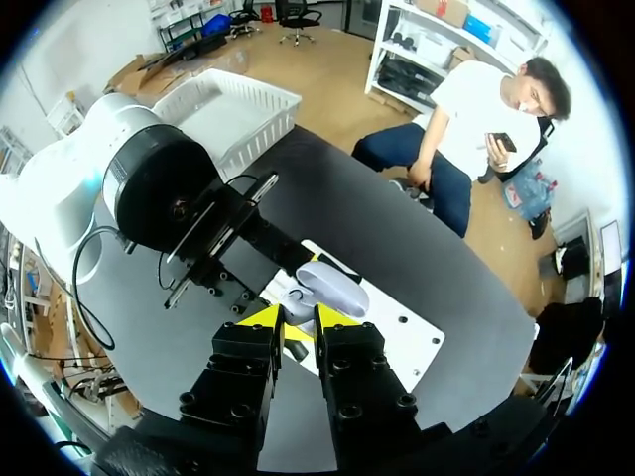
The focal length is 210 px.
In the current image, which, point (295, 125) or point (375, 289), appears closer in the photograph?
point (375, 289)

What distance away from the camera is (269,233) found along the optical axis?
0.144 metres

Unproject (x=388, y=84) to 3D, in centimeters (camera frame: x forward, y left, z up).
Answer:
(135.3, -69.5, 123.4)

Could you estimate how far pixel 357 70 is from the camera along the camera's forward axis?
5.697 feet

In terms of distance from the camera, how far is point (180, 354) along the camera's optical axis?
0.259 m

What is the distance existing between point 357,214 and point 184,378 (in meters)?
0.417

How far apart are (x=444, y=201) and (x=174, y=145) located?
33.98 inches

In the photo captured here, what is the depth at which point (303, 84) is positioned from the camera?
1604 mm

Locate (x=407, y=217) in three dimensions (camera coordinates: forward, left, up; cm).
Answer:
(34.8, -18.3, 2.4)

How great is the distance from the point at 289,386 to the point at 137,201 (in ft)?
1.017

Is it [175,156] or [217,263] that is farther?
[217,263]

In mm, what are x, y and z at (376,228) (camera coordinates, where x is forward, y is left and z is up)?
(340, -119, 4)

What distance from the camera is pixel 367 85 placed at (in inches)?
59.35

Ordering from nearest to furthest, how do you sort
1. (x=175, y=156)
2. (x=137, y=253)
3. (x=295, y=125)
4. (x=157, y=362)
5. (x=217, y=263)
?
(x=175, y=156), (x=217, y=263), (x=157, y=362), (x=137, y=253), (x=295, y=125)

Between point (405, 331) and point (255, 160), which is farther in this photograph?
point (255, 160)

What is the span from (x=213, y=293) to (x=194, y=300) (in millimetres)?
213

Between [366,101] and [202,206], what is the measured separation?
1.887 meters

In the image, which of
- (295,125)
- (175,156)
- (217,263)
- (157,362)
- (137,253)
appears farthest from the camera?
(295,125)

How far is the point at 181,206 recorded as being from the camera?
0.348 feet

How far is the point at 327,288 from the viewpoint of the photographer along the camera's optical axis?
112 millimetres

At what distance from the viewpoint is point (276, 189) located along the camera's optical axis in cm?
36.2

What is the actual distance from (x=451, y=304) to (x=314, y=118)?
5.005ft

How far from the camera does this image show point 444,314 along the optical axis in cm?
28.7
